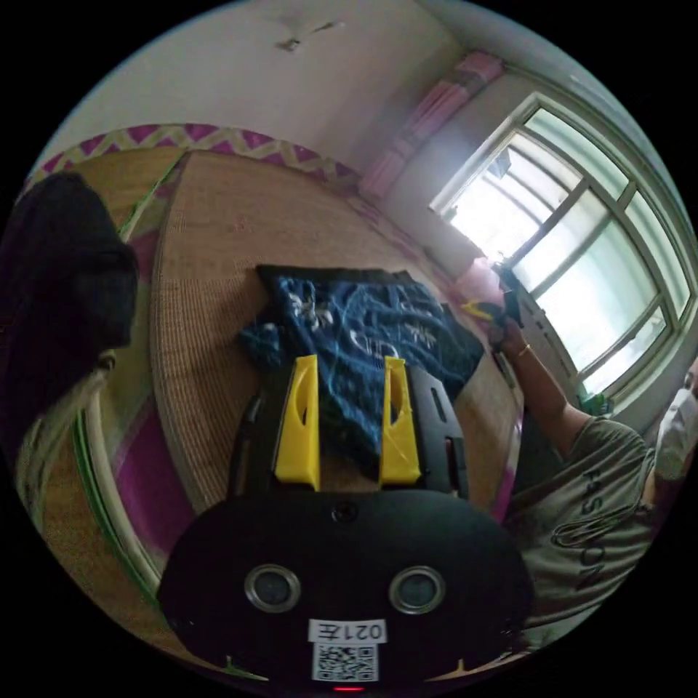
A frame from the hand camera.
Weighing the point at (274, 345) against the point at (464, 212) for camera distance, the nearer is the point at (274, 345).
Looking through the camera, the point at (219, 285) is about 11.9 inches away.
In camera coordinates, the point at (503, 267) has a depth of 51.1 inches.
The extra depth of the point at (286, 219) over the point at (179, 448) is 17.1 inches.
From where the picture was taken, the point at (203, 305) is about 10.5 inches away.
A string stretched from the point at (274, 345) to the point at (219, 285) would measure 6.4 inches.
The distance separating the point at (503, 267) and the point at (179, 448) is roughly 77.2 inches.
Taking depth into account, the point at (286, 219) and the point at (464, 212) are 64.5 inches apart.
